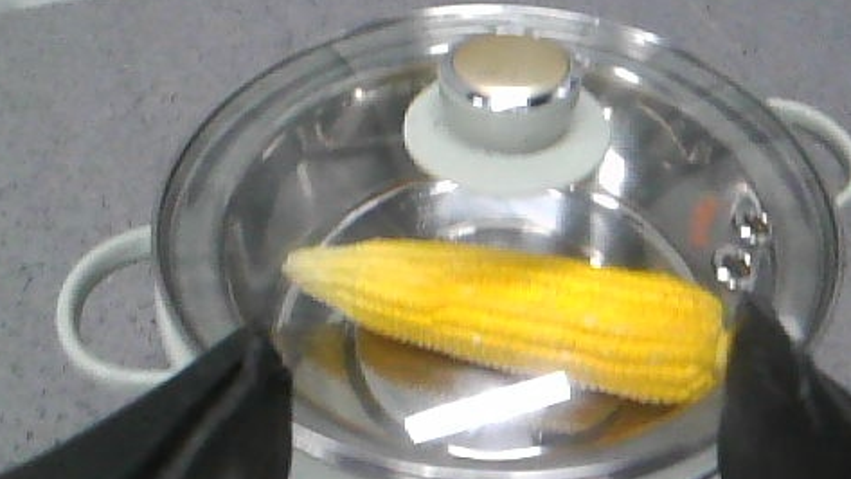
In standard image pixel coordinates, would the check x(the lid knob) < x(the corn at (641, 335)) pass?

yes

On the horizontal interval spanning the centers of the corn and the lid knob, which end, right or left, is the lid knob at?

left

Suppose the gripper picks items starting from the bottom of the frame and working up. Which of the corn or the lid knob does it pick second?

the lid knob

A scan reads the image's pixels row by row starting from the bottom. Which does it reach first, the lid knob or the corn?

the corn

